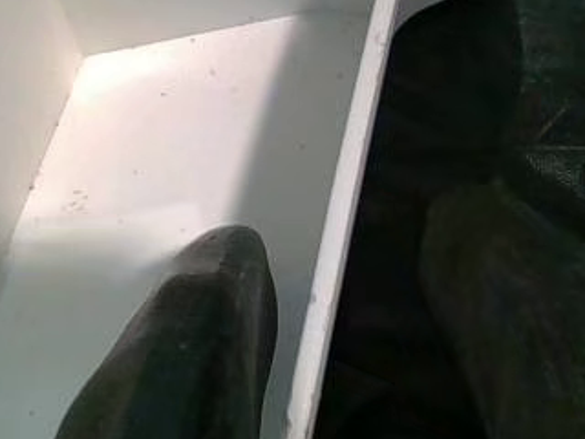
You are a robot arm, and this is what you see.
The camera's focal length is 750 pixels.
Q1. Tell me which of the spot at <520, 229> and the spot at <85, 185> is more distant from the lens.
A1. the spot at <85, 185>

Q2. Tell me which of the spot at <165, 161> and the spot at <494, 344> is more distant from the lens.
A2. the spot at <165, 161>

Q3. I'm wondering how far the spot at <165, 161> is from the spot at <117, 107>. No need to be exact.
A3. 16 mm

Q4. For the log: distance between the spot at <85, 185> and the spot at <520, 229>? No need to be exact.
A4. 77 mm

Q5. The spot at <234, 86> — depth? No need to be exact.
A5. 133 mm

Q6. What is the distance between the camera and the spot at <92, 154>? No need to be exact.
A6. 131 mm

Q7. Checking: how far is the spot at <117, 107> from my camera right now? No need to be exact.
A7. 135 mm

